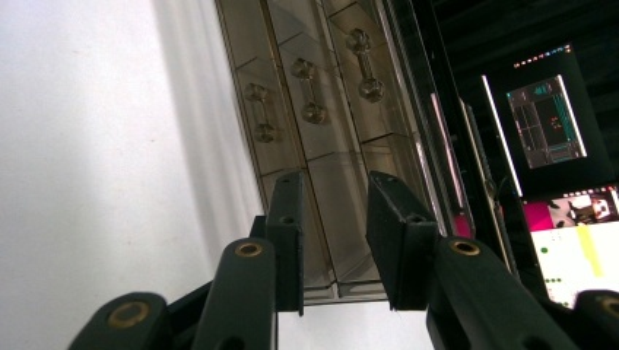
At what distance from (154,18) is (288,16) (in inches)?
2.83

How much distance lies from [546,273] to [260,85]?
5.067 feet

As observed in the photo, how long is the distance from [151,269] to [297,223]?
0.295 feet

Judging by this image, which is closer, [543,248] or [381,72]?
[381,72]

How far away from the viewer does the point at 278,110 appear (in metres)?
0.19

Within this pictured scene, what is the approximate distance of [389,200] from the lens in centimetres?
8.4

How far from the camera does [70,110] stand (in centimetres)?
11.9

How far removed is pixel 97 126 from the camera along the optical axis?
4.99 inches

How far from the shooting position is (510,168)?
4.366ft

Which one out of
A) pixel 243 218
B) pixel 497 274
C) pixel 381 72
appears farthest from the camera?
pixel 243 218

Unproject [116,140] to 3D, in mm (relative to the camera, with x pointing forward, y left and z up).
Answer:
(132, 80, 14)

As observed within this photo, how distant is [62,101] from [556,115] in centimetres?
158.0

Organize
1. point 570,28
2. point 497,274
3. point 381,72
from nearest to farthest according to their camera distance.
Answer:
point 497,274 → point 381,72 → point 570,28

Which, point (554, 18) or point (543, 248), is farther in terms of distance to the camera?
point (554, 18)

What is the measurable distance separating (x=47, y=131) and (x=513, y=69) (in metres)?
1.59

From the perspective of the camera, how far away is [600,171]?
1.21 meters

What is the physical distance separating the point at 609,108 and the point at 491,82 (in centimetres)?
53.2

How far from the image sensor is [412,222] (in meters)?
0.07

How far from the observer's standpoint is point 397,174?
0.525 ft

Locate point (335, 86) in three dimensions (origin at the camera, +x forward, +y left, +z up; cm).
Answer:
(17.2, -1.4, 4.8)

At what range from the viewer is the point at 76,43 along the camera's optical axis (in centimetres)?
12.7

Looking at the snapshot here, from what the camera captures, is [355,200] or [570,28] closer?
[355,200]

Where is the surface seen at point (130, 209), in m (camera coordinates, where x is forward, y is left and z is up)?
(0.130, 0.073, -0.014)
